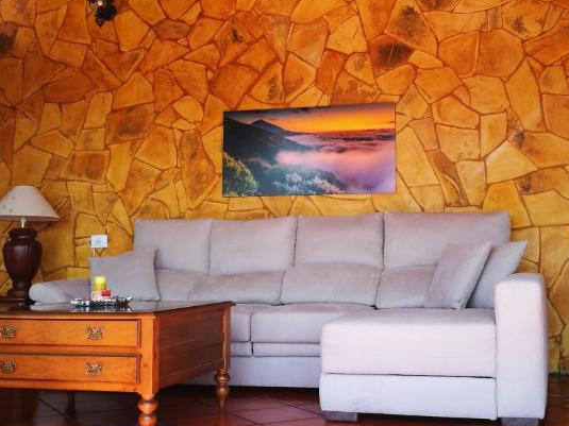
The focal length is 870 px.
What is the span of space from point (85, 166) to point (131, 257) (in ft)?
4.07

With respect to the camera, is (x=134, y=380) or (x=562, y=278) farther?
(x=562, y=278)

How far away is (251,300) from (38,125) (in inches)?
98.9

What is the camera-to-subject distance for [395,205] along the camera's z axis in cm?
573

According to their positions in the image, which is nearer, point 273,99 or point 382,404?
point 382,404

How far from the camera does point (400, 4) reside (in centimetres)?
579

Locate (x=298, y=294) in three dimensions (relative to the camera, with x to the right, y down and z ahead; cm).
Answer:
(8, 48, 519)

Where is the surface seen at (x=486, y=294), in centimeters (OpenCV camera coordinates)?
(103, 42, 445)

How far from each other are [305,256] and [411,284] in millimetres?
779

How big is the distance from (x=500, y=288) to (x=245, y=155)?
8.84 ft

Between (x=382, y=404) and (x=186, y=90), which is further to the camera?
(x=186, y=90)

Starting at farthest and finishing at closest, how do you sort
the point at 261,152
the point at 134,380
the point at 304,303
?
the point at 261,152 → the point at 304,303 → the point at 134,380

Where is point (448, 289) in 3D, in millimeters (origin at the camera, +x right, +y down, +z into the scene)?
(847, 393, 4502)

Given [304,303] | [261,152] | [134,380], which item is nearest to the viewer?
[134,380]

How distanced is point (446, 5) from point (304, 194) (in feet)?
5.24

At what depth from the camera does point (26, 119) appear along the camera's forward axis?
6709mm

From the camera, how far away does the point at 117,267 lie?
550 centimetres

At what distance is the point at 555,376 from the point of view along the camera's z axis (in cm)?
529

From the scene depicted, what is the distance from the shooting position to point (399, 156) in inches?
226

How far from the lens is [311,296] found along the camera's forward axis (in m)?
5.16

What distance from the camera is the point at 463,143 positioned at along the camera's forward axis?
18.4 ft

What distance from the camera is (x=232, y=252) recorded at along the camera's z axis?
5569 mm

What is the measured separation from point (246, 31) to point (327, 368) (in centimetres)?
300
